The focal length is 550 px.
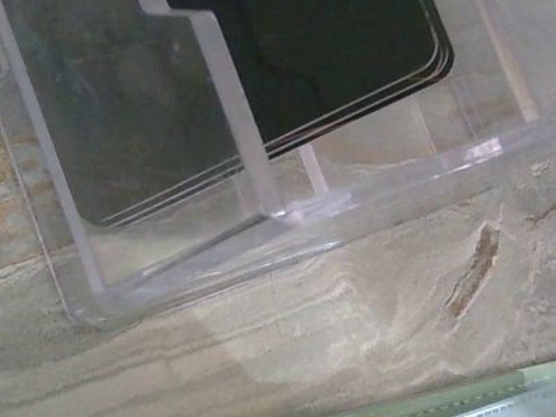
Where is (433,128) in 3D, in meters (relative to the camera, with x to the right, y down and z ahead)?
(0.036, -0.018, 0.126)

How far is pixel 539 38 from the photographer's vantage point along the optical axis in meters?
0.15

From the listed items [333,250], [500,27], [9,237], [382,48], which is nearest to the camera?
[382,48]

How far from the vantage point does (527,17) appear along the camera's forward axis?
148mm

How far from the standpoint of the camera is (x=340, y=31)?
0.07 metres

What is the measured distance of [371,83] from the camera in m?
0.07

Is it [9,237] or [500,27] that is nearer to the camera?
[9,237]

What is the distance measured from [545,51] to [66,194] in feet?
0.42

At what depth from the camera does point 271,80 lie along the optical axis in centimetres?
7.1

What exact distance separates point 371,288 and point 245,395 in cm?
3.3

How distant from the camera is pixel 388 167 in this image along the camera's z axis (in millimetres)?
118

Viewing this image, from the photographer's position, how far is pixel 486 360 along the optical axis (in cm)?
11.5

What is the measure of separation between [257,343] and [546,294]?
0.07 metres

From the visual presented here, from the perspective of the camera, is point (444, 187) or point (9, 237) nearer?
point (9, 237)

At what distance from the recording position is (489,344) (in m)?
0.12

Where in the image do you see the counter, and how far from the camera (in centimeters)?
(135,354), 9.0 centimeters

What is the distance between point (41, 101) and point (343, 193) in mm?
57

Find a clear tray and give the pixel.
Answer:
(275, 205)

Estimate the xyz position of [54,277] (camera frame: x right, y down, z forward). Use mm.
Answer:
(-35, 11, 88)
